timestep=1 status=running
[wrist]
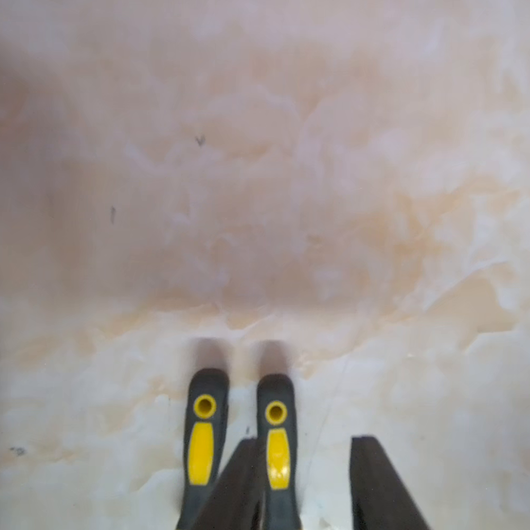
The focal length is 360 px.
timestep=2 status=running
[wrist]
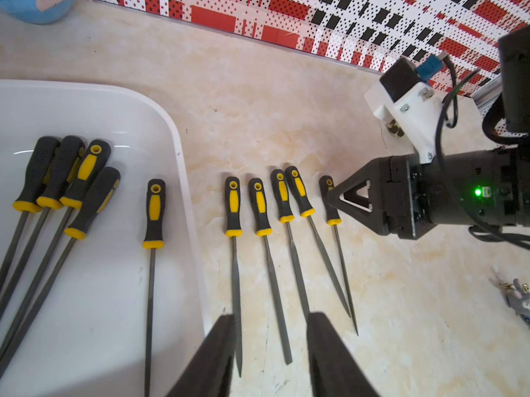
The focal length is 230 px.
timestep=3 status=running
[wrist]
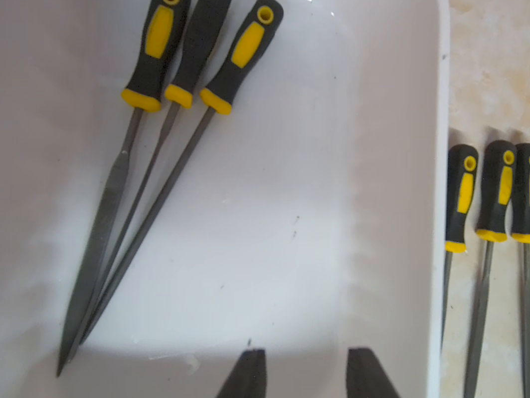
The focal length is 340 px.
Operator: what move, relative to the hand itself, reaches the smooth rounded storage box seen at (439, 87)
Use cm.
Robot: right: 5.6; up: 5.6; forward: 7.8
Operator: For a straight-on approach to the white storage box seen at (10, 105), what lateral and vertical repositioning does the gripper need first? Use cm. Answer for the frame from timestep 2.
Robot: left: 19.3; up: 6.6
